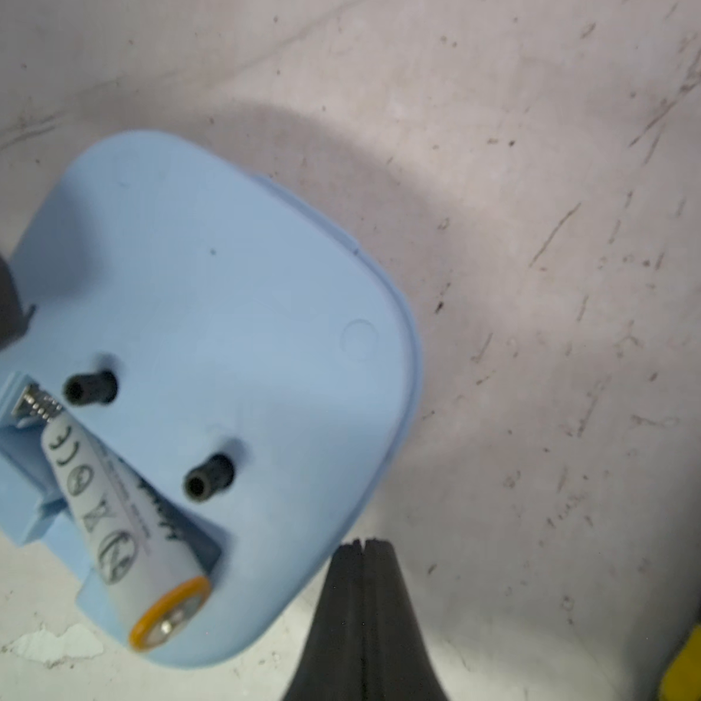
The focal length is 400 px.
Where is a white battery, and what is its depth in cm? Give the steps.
Pixel: (148, 566)
Edge pixels: (89, 433), (177, 631)
Apparent size = √((177 - 89)² + (631 - 433)²) = 217 px
Real size ≈ 4.0 cm
Depth = focal length · real size / apparent size = 400 · 4.0 / 217 = 7.4 cm
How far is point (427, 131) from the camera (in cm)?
11.0
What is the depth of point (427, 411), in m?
0.11
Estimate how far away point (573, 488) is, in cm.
10.3
